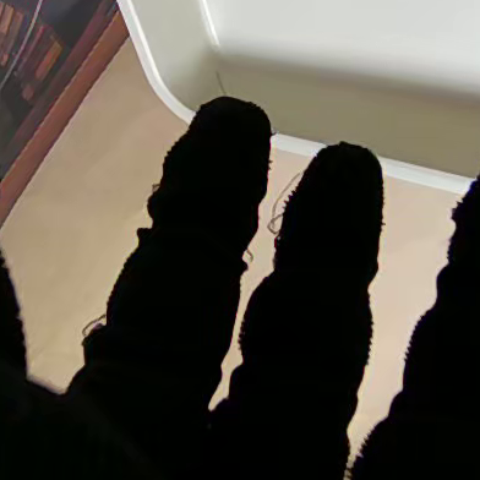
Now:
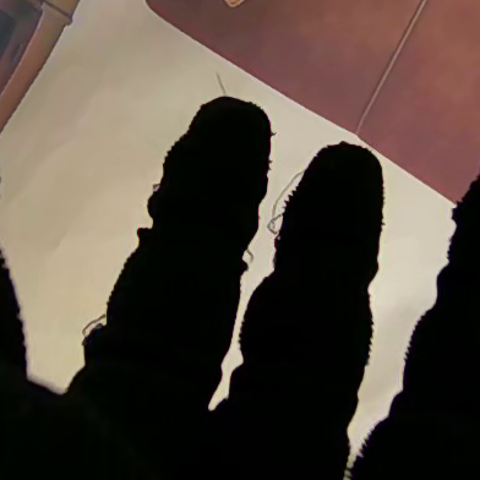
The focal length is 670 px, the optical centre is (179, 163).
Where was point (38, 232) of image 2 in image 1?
[121, 192]
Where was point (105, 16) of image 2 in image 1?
out of view
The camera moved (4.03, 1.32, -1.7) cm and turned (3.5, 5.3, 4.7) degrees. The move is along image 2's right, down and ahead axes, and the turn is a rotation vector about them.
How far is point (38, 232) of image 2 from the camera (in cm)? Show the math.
Match in image 1: (121, 192)
Lens distortion: small
Corrected for the turn = (121, 192) rotated by (-3.5, -5.3, -4.7) degrees = (62, 241)
Disparity in x = 62 − 38 = 24 px
Pixels from centre = 62 − 179 = -117 px
Depth = (focal length × move right − pixels from centre × move ahead) / disparity = (670 × 4.03 − (-117) × (-1.7)) / 24 = (2700.1 − 198.9) / 24 = 2501.2 / 24 = 104.2 cm
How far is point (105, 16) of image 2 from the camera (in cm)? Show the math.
Match in image 1: out of view, so can't triangulate
Estimated depth ≈ 99.1 cm
